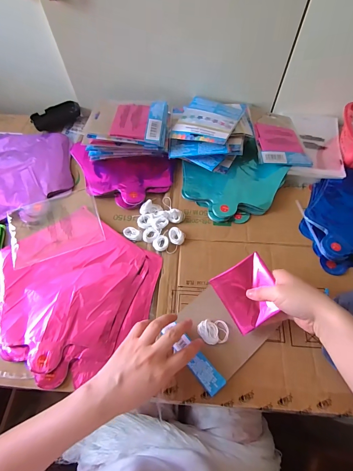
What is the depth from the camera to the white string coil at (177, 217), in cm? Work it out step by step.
Opposite edges: (168, 216), (184, 216)
Actual size parallel to the image plane ≈ 2.9 cm
Size in the image = 184 - 168 = 16 px
Focal length ≈ 260 px
Distance = focal length × actual size / size in the image = 260 × 2.9 / 16 = 47.1 cm
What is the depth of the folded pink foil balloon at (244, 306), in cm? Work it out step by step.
Opposite edges: (233, 267), (267, 320)
Actual size parallel to the image plane ≈ 9.3 cm
Size in the image = √((267 - 233)² + (320 - 267)²) = 63 px
Distance = focal length × actual size / size in the image = 260 × 9.3 / 63 = 38.4 cm
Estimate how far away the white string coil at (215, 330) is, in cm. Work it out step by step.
Opposite edges: (197, 332), (229, 332)
Actual size parallel to the image plane ≈ 4.7 cm
Size in the image = 229 - 197 = 32 px
Distance = focal length × actual size / size in the image = 260 × 4.7 / 32 = 38.2 cm
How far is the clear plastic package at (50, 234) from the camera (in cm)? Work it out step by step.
Opposite edges: (10, 241), (98, 212)
Actual size parallel to the image plane ≈ 16.4 cm
Size in the image = √((98 - 10)² + (241 - 212)²) = 93 px
Distance = focal length × actual size / size in the image = 260 × 16.4 / 93 = 45.8 cm
